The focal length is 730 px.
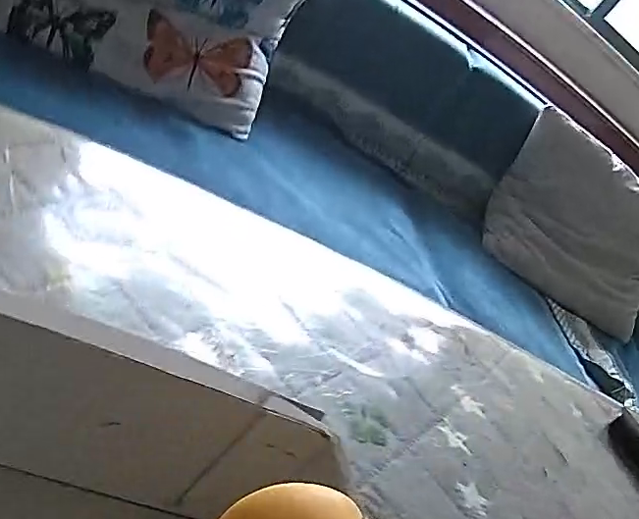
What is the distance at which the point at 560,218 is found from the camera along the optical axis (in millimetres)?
1917

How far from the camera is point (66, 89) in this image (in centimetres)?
120.1

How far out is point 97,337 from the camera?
0.213 meters

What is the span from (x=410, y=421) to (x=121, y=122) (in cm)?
95.7

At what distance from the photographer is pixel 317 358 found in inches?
15.94

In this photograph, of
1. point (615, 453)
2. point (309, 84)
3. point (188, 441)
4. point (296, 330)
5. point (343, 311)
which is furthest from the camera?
point (309, 84)

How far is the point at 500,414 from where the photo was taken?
49.0cm

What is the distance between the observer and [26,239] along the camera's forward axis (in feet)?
1.100

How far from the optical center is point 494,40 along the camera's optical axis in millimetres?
2151

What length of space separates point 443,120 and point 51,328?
1740 mm

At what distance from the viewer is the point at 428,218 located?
5.796 ft

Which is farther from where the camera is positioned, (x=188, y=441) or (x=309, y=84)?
(x=309, y=84)

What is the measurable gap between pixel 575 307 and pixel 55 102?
4.669ft

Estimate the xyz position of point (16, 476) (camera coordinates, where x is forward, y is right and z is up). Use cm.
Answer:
(22.9, -10.6, -7.1)

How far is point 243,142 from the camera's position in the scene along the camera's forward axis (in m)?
1.448

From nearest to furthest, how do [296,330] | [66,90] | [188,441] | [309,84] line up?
[188,441]
[296,330]
[66,90]
[309,84]

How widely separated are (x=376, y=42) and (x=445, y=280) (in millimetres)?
622

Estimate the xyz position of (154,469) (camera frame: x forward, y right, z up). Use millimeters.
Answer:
(243, -58, -72)

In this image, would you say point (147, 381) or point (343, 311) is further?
point (343, 311)

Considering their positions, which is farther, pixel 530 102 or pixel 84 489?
pixel 530 102

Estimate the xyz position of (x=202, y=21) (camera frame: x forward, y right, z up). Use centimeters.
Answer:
(139.3, -22.1, 48.5)

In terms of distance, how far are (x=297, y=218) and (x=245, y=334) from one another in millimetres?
962

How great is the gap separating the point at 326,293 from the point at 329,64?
1364 millimetres
